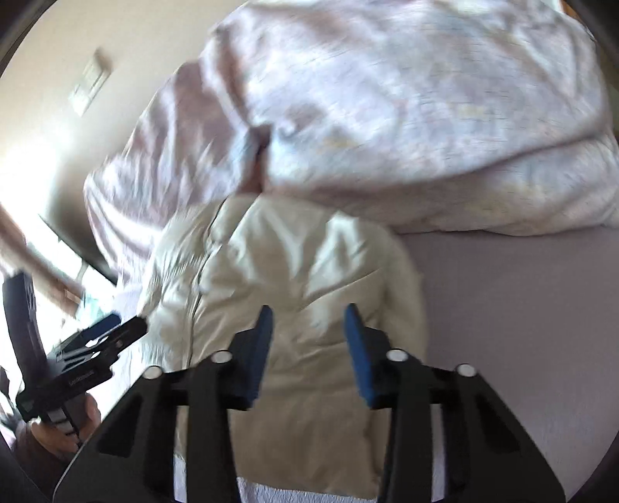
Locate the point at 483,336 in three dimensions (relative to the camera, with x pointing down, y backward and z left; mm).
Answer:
(80, -173, -165)

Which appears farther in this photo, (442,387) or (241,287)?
(241,287)

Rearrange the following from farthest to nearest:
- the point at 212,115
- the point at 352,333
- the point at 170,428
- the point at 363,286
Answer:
the point at 212,115
the point at 363,286
the point at 352,333
the point at 170,428

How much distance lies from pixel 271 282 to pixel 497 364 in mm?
205

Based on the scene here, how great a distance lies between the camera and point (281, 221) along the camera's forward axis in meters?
0.175

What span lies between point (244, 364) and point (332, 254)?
9.9 cm

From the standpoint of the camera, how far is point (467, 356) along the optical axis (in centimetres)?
16.5

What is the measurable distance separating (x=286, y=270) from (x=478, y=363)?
0.185 m

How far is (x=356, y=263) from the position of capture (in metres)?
0.150

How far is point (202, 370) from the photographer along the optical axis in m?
0.065

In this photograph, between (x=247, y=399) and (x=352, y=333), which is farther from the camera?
(x=352, y=333)

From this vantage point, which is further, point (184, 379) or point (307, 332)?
point (307, 332)

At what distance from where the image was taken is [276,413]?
0.107 m

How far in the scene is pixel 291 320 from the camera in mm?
136

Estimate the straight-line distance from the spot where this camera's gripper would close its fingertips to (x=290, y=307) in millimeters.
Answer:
19

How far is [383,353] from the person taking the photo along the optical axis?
0.076 metres

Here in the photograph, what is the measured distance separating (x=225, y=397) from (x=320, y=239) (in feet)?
0.404

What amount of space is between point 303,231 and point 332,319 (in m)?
0.068

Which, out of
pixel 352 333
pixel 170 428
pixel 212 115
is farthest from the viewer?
pixel 212 115

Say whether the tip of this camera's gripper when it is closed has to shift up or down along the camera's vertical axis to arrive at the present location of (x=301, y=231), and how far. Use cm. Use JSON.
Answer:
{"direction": "up", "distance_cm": 5.1}

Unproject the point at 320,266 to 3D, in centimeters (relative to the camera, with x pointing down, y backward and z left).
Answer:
(0.9, -15.5, -0.6)

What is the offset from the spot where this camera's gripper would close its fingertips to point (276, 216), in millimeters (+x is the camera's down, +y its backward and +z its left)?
(-64, -49, 27)

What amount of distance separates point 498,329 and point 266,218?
24.0cm

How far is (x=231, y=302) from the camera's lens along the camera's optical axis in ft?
0.464

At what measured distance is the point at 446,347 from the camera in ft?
0.598

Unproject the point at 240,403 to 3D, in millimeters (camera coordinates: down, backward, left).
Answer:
(48, -63, 22)

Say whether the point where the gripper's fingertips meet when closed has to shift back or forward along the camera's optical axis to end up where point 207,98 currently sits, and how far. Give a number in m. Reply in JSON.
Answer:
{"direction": "forward", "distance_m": 0.157}
